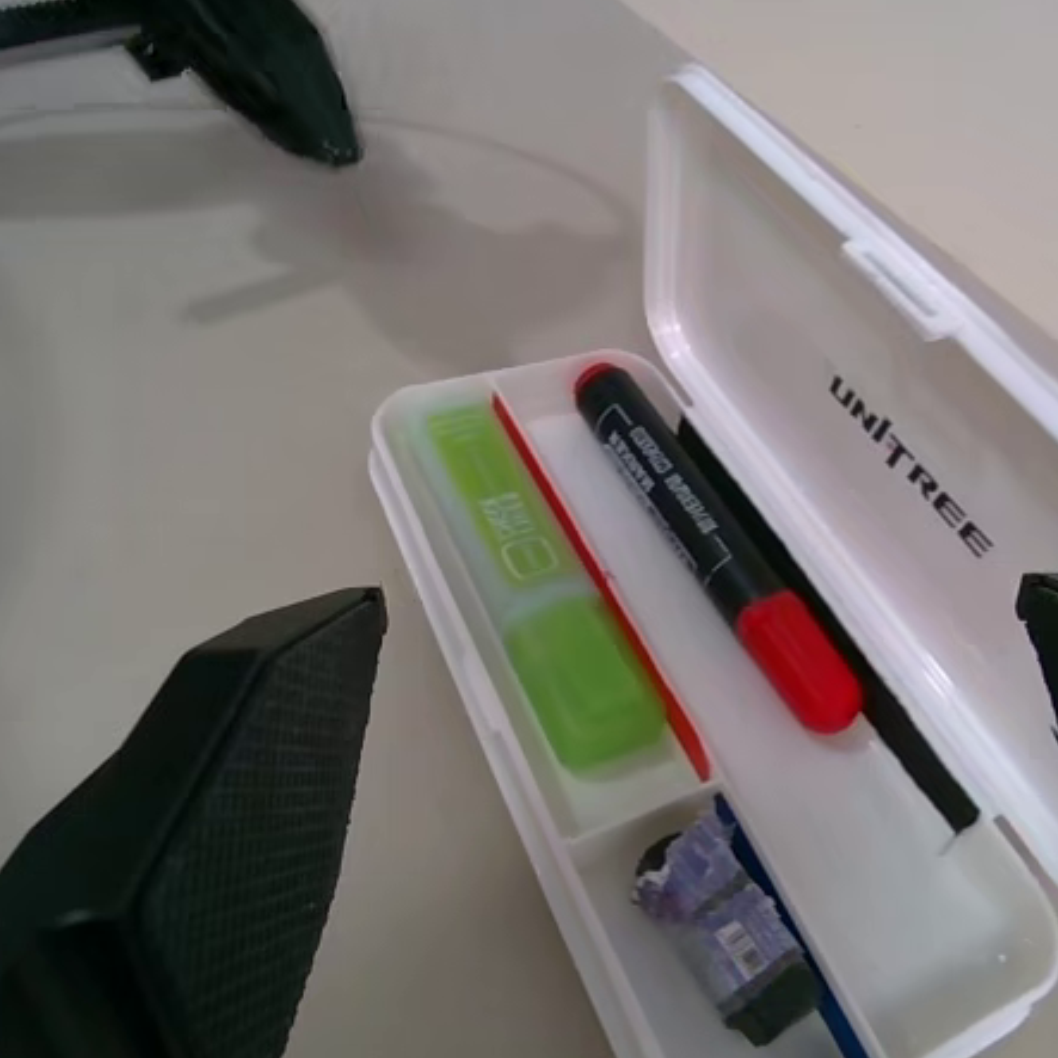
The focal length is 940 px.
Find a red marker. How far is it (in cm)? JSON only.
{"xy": [772, 619], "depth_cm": 22.8}
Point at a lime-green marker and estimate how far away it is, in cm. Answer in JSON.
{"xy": [595, 703], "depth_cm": 20.6}
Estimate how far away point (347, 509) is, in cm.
25.2
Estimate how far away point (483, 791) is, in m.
0.200
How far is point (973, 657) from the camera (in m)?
0.217
